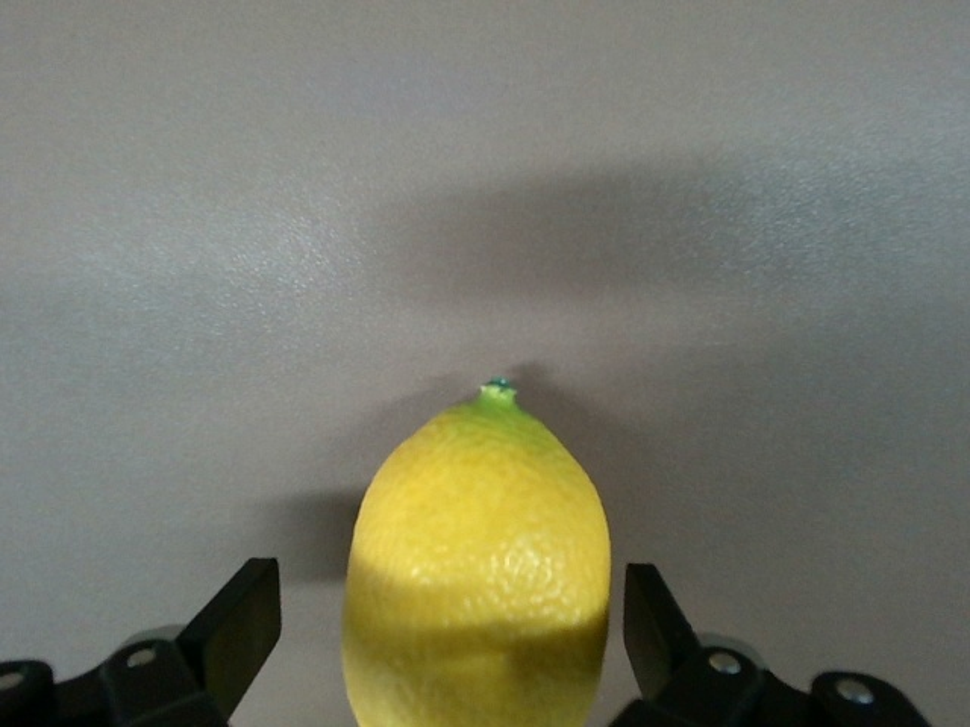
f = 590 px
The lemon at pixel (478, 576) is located 5 centimeters from the end effector's fingertips.
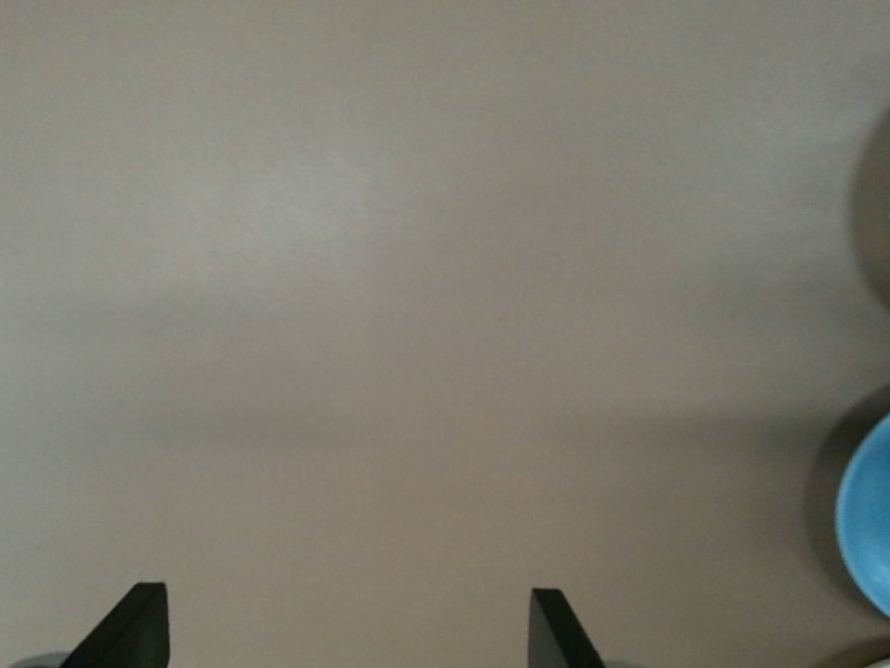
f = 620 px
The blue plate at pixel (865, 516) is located 41 centimeters from the end effector's fingertips.
